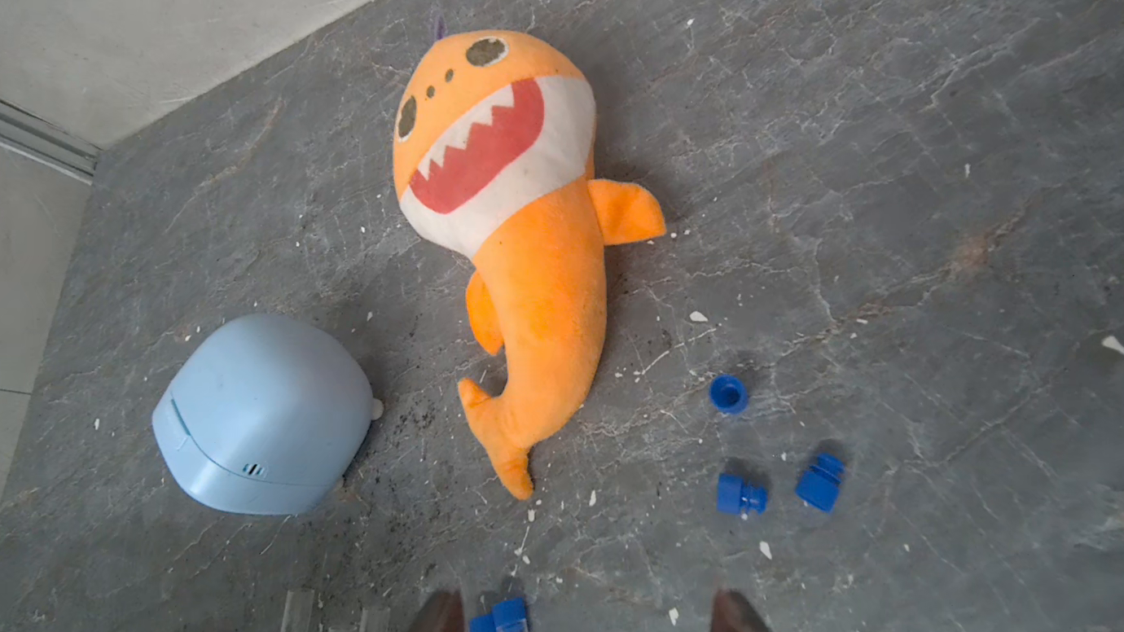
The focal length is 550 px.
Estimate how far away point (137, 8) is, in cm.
53.5
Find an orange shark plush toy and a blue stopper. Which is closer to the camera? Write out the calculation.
Orange shark plush toy: at (502, 194), depth ≈ 25.9 cm
Blue stopper: at (818, 489), depth ≈ 22.6 cm
Comparison: 22.6 < 25.9
Closer to the camera: blue stopper
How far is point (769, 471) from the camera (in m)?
0.248
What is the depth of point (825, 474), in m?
0.227
